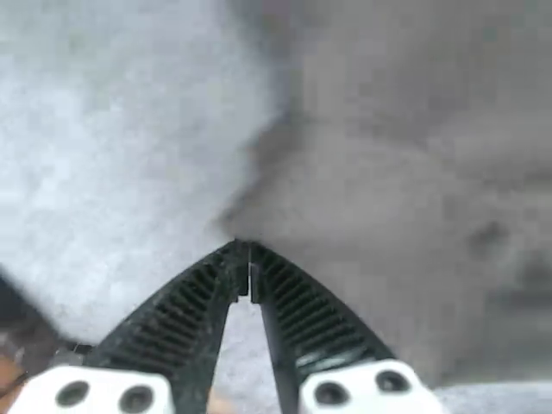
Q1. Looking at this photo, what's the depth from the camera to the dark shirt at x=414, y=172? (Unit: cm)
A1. 11.5

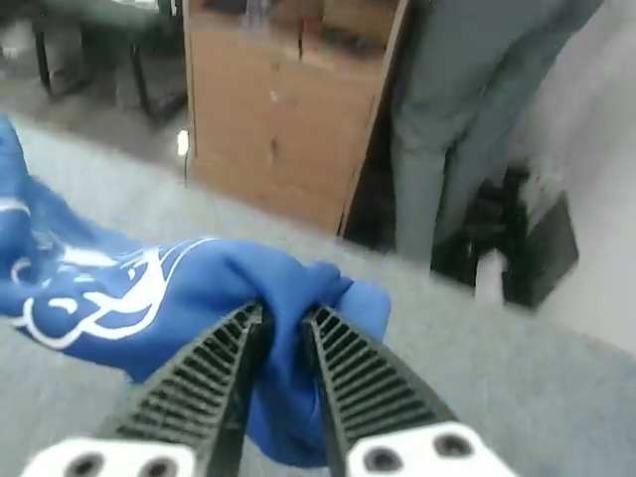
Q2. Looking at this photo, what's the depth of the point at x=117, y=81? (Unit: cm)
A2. 183.3

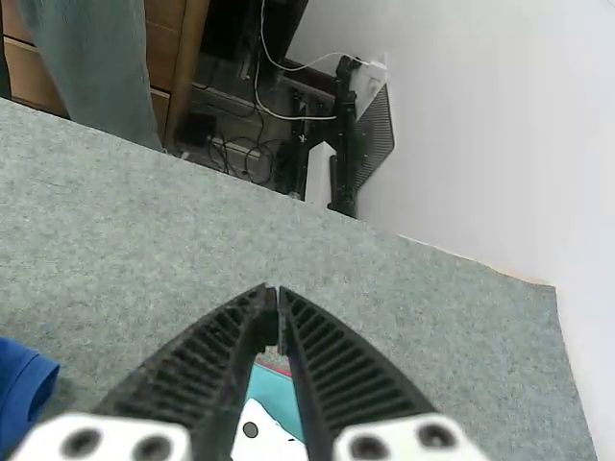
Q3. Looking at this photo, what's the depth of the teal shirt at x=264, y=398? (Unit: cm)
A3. 33.6

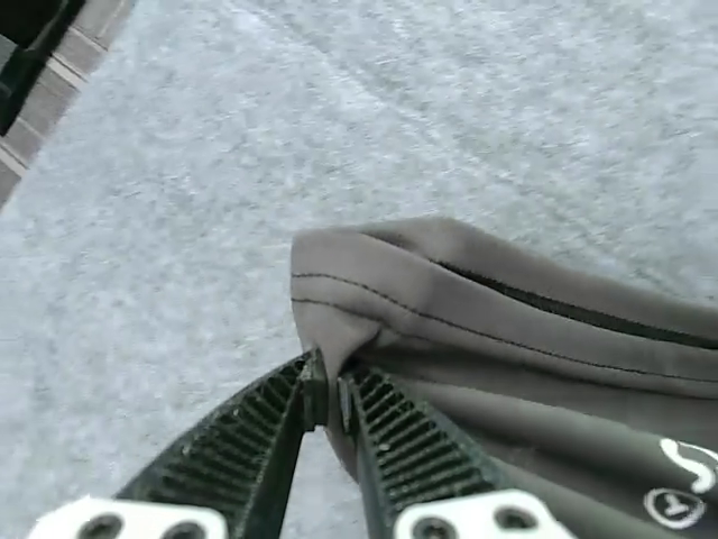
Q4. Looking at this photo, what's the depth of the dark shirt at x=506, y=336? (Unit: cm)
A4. 16.6

